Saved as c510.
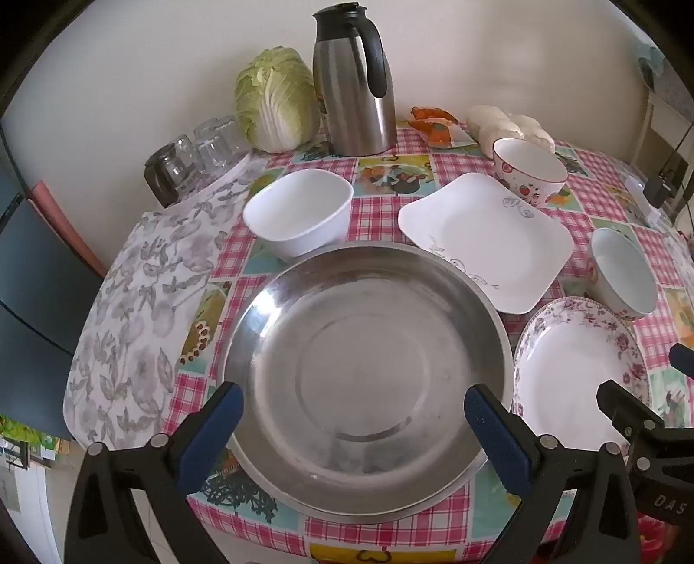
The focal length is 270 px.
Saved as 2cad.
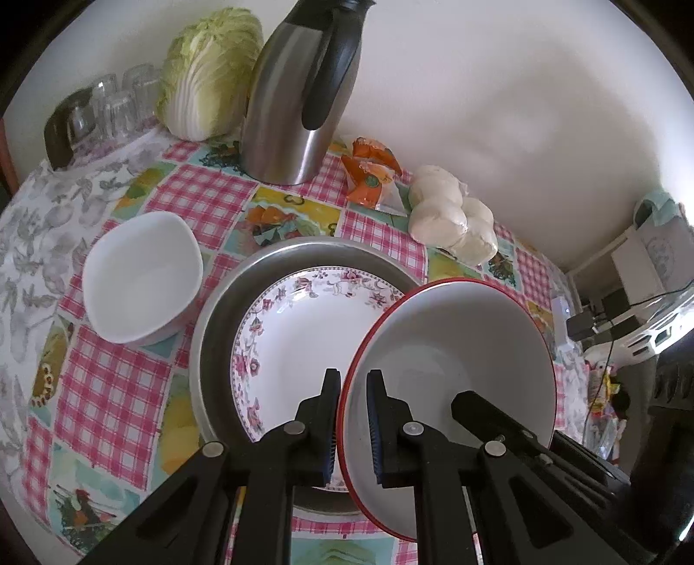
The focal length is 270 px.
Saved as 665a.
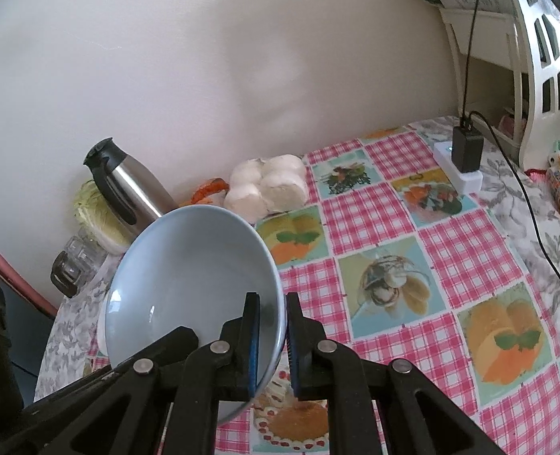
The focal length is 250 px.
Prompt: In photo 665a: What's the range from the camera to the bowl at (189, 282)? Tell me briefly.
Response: Depth: 5.7 in.

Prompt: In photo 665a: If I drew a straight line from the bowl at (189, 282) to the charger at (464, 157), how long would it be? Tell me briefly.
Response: Best guess: 15.1 in.

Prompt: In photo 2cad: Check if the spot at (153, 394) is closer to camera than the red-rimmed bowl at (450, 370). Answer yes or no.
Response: no

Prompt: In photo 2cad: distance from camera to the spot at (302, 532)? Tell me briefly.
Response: Looks like 6.7 in.

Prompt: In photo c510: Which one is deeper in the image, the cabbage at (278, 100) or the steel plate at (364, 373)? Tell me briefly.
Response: Looks like the cabbage.

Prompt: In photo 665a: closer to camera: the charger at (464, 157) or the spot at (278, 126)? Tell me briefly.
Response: The charger at (464, 157) is closer.

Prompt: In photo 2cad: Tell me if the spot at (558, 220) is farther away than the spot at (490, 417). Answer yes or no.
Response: yes

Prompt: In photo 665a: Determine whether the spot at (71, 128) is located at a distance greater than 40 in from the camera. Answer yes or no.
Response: no

